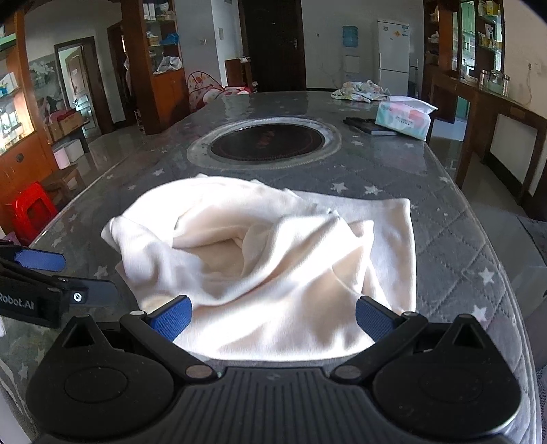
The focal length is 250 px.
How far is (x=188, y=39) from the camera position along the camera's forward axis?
270.9 centimetres

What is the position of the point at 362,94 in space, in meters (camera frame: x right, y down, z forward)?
(0.309, -0.495, 0.743)

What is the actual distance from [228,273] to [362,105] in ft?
2.424

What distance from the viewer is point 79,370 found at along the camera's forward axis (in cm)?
4.3

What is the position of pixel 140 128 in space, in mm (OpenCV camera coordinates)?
(-2017, -1637, 3231)

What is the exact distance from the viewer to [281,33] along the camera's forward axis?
3.239 metres

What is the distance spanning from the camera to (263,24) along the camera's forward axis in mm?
3162

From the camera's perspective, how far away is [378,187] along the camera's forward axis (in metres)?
0.321

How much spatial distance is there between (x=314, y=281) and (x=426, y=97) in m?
4.307

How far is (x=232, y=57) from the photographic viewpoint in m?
3.272

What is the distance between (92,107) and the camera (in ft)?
10.914

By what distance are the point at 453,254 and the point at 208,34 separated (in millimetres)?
3932

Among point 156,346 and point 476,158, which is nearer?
point 156,346

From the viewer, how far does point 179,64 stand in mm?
2887

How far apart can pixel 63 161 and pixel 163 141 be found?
3.546 metres

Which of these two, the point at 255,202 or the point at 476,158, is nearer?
the point at 255,202

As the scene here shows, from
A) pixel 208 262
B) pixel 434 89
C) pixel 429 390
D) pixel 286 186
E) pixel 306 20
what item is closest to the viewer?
pixel 429 390

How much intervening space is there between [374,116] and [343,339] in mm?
633

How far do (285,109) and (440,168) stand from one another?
0.480m

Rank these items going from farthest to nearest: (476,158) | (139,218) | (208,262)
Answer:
(476,158) → (208,262) → (139,218)

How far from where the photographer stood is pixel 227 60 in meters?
3.135

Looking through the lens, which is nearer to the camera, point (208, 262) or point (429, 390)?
point (429, 390)

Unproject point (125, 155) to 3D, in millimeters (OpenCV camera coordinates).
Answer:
(-1757, -967, 2541)
